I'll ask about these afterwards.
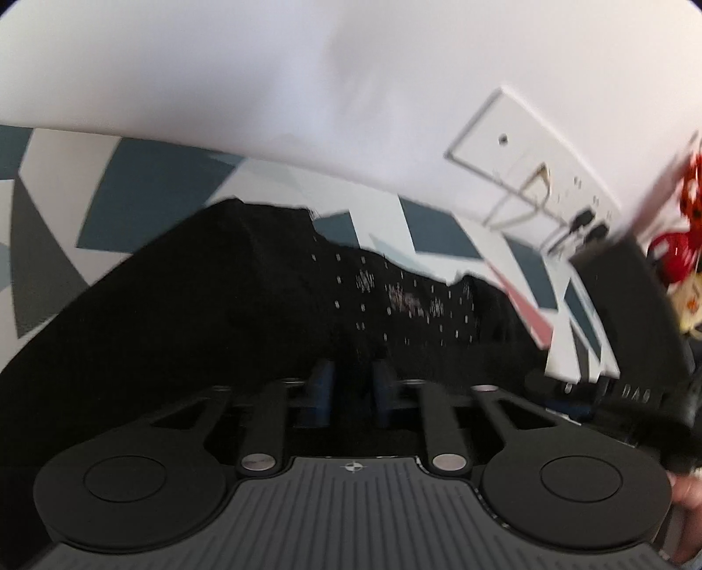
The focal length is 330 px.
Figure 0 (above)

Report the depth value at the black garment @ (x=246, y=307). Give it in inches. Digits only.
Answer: 6.4
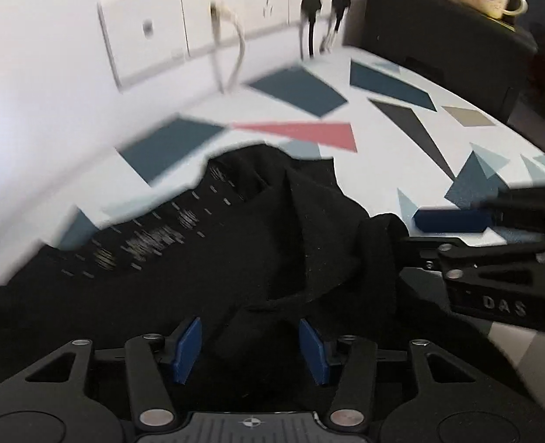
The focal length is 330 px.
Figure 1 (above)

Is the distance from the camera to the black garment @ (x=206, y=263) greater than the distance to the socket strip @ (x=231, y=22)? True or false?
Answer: false
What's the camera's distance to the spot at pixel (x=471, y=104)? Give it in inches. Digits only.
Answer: 16.7
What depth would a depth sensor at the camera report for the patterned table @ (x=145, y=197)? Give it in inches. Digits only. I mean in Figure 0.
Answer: 7.1
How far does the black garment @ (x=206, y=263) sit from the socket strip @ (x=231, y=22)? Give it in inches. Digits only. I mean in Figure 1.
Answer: 11.3
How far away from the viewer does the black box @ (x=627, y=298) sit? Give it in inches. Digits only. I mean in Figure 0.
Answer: 17.3
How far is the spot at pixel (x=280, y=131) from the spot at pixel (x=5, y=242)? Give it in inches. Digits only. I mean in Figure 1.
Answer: 11.5
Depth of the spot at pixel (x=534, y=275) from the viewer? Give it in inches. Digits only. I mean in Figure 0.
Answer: 15.6
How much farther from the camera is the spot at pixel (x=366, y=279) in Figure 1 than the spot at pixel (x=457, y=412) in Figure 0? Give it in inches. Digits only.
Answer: 3.5
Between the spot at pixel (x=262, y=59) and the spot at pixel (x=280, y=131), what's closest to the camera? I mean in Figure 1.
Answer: spot at pixel (x=280, y=131)
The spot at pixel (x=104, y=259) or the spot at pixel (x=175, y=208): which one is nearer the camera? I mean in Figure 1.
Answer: spot at pixel (x=104, y=259)
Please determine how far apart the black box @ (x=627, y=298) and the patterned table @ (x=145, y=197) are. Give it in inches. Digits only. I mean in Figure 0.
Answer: 27.4
